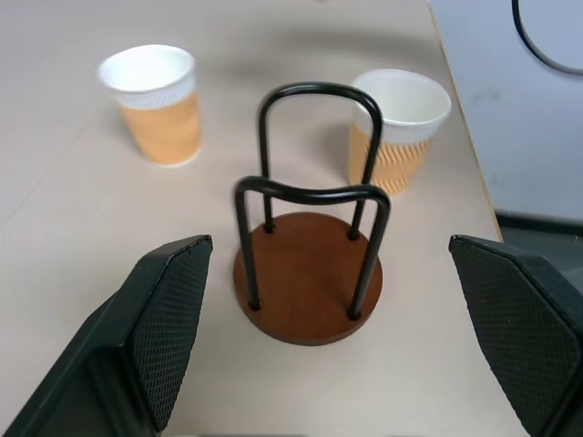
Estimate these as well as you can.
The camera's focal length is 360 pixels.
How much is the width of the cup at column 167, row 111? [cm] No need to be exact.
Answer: 7 centimeters
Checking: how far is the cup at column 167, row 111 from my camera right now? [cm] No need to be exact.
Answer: 29 centimeters
